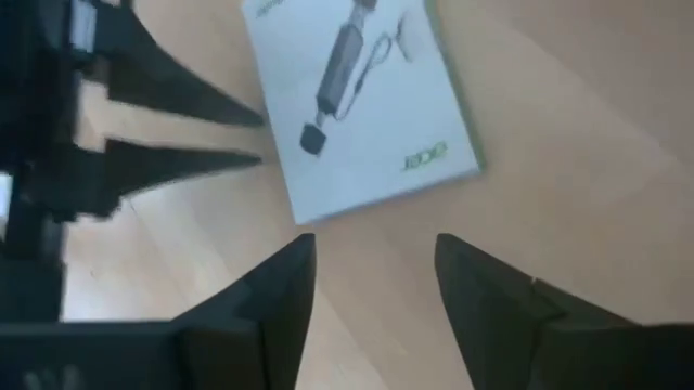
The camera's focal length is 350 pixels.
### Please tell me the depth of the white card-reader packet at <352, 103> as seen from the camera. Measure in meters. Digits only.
0.149

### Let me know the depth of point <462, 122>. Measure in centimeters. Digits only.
13.3

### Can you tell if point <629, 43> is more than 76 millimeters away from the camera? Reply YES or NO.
YES

